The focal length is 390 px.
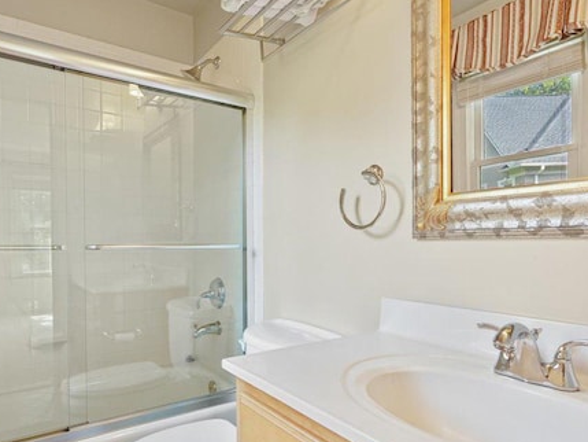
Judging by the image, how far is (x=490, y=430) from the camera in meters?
0.72

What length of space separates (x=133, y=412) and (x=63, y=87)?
1.40 meters

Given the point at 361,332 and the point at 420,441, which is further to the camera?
the point at 361,332

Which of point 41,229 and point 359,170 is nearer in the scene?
point 359,170

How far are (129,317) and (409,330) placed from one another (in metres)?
1.39

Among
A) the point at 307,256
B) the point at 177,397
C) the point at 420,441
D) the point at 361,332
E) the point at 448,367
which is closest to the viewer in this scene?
the point at 420,441

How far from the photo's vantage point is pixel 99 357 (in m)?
1.72

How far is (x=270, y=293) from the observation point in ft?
5.53

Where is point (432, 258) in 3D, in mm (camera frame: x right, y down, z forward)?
(359, 100, 1008)

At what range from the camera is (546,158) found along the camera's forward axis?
0.81 meters

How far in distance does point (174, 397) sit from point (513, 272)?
1.56m

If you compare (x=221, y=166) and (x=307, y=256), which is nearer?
(x=307, y=256)

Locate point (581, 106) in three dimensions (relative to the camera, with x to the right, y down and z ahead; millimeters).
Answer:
(552, -218, 763)

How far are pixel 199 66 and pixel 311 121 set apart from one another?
106 centimetres

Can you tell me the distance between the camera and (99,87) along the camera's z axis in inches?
66.0

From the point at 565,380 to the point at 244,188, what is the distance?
1.50 m

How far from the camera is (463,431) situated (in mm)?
746

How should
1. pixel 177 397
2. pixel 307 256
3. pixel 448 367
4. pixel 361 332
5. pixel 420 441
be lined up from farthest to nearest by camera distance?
pixel 177 397 → pixel 307 256 → pixel 361 332 → pixel 448 367 → pixel 420 441

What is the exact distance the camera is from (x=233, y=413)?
5.66 feet

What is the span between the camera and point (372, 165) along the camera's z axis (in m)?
1.19

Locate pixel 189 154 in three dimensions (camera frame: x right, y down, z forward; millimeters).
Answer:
(-541, -340, 2000)

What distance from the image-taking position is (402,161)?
1.10 meters

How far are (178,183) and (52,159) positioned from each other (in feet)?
1.85
